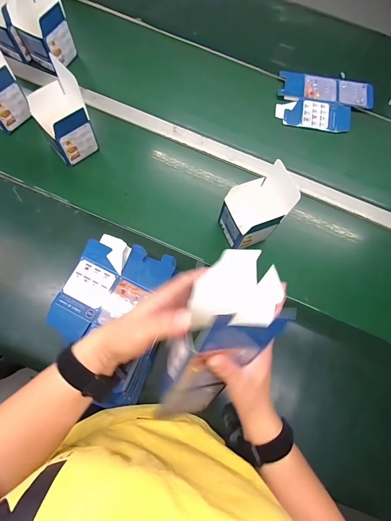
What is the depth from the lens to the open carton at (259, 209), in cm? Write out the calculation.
Edge pixels: (222, 230), (296, 184)
True span across the view ≈ 16.9 cm
Apparent span = sqrt((296 - 222)^2 + (230 - 184)^2) = 87 px
Focal length ≈ 290 px
Depth = focal length * true span / apparent span = 290 * 16.9 / 87 = 56.3 cm
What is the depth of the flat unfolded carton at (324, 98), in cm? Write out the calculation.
Edge pixels: (277, 92), (373, 106)
True span across the view ≈ 24.3 cm
Apparent span = sqrt((373 - 277)^2 + (106 - 92)^2) = 97 px
Depth = focal length * true span / apparent span = 290 * 24.3 / 97 = 72.6 cm
